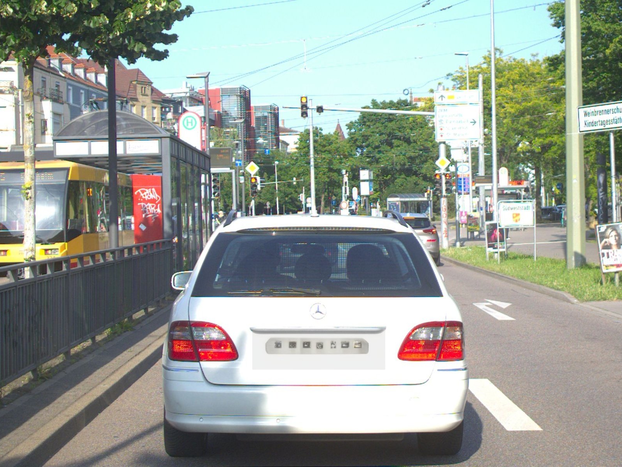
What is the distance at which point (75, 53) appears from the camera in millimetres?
12777

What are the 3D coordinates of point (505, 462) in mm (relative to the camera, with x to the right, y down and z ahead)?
(1174, 1367, 8013)

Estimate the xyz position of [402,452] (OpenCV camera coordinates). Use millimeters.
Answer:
(485, 1151, 7070)

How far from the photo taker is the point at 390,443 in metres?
6.87

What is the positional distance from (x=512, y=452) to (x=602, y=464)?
2.02ft

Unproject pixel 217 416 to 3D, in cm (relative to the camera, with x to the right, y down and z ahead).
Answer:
(-48, 93, 685)

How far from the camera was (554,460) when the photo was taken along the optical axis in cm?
809

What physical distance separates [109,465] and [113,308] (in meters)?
6.43

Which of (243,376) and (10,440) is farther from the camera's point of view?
(10,440)

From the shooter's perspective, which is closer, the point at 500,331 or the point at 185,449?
the point at 185,449

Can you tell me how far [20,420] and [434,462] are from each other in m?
3.01

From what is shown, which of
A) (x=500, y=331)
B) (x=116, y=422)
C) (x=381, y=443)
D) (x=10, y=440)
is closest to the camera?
(x=381, y=443)

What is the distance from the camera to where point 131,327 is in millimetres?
15501

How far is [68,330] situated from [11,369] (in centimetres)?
210

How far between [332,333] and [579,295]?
1727 cm

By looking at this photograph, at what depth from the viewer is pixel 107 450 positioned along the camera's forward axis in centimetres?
842

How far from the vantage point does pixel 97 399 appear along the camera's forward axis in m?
9.95

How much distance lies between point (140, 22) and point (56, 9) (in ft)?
2.91

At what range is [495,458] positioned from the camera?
26.7 feet

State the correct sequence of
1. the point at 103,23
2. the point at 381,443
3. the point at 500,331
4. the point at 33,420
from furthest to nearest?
the point at 500,331
the point at 103,23
the point at 33,420
the point at 381,443

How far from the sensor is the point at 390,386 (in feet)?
22.6

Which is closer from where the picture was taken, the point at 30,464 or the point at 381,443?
the point at 381,443

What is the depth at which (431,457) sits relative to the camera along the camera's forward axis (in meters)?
7.30
